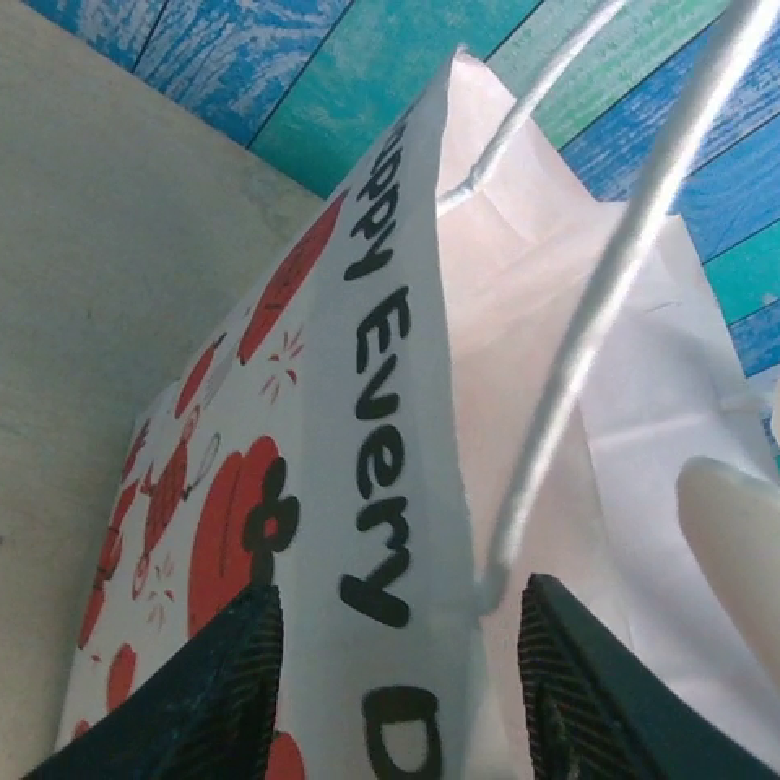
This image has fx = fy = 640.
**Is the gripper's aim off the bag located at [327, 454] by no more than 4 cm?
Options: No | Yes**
Yes

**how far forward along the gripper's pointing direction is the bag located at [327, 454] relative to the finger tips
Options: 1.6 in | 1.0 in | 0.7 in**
1.6 in

